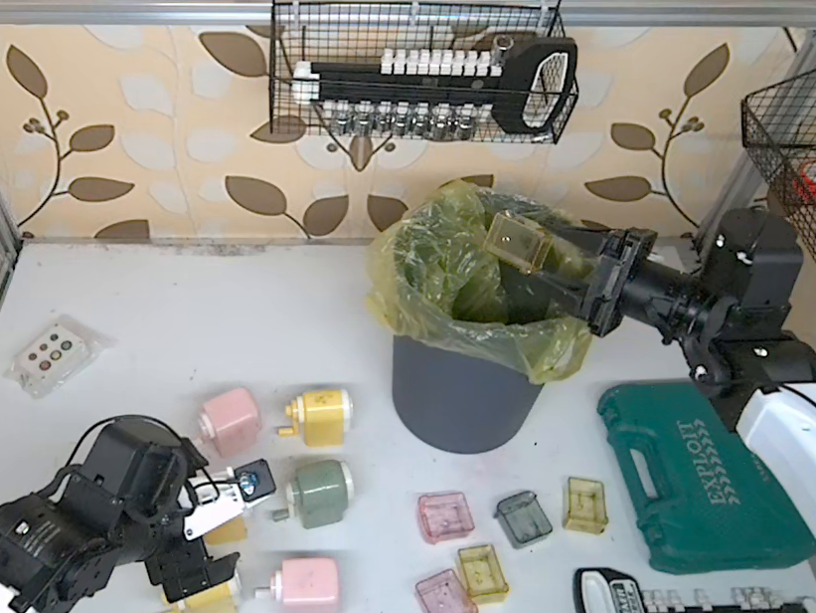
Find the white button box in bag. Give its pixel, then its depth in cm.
(59, 348), 105.1 cm
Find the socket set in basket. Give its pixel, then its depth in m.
(529, 86), 0.854 m
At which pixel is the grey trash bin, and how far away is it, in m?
(451, 401), 0.981 m
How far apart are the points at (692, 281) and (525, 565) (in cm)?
41.3
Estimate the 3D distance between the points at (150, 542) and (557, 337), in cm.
45.0
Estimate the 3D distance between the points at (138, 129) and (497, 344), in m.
0.64
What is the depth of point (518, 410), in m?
0.98
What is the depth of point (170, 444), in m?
0.58
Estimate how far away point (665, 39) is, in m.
0.98
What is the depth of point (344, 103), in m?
0.86
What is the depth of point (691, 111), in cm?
106.5
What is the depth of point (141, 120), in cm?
107.9
